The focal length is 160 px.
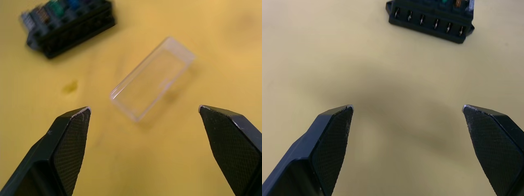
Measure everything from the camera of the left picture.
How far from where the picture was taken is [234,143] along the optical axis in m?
0.069

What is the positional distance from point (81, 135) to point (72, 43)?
5.22 inches

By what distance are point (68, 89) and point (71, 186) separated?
121 mm

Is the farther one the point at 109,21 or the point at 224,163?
the point at 109,21

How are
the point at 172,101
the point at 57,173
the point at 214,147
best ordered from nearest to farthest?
the point at 57,173 < the point at 214,147 < the point at 172,101

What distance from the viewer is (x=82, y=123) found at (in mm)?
87

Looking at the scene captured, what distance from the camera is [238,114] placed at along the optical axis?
0.075 metres

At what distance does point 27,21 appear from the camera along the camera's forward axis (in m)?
0.169

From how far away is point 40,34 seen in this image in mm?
162

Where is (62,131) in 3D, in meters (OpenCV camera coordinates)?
(-0.028, 0.014, 0.065)

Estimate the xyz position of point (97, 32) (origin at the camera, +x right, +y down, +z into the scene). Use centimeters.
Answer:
(-3.9, -7.4, 18.5)

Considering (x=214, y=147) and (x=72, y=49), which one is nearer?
(x=214, y=147)

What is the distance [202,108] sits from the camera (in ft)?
0.330

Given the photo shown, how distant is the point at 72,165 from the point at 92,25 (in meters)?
0.155

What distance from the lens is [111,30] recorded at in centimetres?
19.4

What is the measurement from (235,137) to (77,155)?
7.2 centimetres

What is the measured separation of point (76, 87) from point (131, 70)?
0.062 metres

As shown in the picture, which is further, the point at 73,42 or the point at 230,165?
the point at 73,42

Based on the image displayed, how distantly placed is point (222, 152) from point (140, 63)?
0.411 feet

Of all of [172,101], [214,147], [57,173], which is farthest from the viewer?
[172,101]

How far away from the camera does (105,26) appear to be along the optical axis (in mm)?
184

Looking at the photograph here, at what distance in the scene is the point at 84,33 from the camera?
0.180m

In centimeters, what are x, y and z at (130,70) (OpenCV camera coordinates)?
(-0.1, -2.9, 17.7)
